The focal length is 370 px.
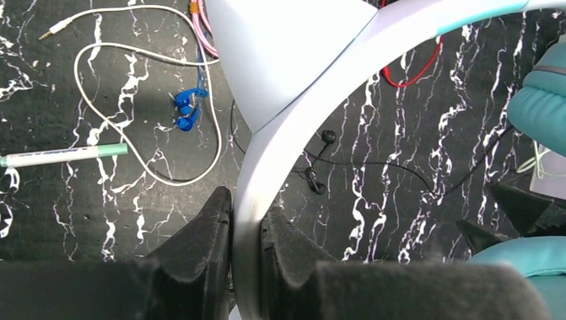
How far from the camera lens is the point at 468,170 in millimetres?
638

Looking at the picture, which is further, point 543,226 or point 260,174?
point 543,226

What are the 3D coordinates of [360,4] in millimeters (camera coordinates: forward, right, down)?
(103, 22, -44)

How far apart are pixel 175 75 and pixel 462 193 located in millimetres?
510

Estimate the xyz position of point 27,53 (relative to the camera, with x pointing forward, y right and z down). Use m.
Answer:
(0.339, -0.255, -0.107)

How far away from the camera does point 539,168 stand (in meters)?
0.72

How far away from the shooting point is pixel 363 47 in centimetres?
9.6

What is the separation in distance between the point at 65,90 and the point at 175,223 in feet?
0.64

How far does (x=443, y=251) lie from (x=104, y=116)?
0.57 m

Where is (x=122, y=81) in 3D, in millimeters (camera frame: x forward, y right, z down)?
(382, -175, -86)

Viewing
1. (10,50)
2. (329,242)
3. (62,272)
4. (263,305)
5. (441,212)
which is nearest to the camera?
(62,272)

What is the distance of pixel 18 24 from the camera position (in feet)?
1.09

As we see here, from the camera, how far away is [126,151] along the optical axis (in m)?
0.39

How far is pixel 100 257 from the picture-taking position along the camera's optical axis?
0.41 metres

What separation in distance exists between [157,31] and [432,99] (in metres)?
0.41

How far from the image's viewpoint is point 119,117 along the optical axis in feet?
1.27

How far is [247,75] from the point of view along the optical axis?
10.6 centimetres

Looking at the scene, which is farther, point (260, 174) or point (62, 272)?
point (260, 174)

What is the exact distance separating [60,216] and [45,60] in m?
0.17

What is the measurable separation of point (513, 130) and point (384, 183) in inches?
11.21

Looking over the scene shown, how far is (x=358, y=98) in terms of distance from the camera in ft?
1.70

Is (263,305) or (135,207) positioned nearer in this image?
(263,305)

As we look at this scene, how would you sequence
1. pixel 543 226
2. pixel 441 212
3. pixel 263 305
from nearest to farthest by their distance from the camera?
pixel 263 305 < pixel 543 226 < pixel 441 212
